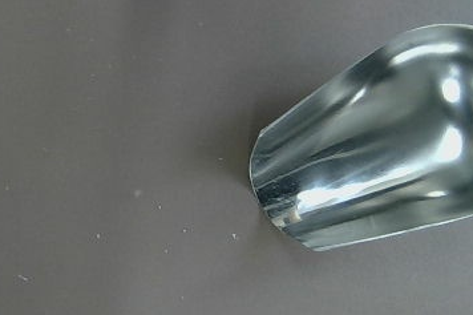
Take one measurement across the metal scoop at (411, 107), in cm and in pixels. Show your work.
Actual size ≈ 10.0 cm
Opposite edges: (396, 38), (439, 224)
Size in pixels = sqrt((439 - 396)^2 + (224 - 38)^2) = 191 px
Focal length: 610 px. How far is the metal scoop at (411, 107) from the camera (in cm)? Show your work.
Depth = focal length * actual size / size in pixels = 610 * 10.0 / 191 = 31.9 cm
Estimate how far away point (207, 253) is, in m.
0.341
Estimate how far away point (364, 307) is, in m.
0.338
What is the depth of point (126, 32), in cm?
35.2
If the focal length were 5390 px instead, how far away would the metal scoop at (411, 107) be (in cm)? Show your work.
Depth = focal length * actual size / size in pixels = 5390 * 10.0 / 191 = 282.2 cm
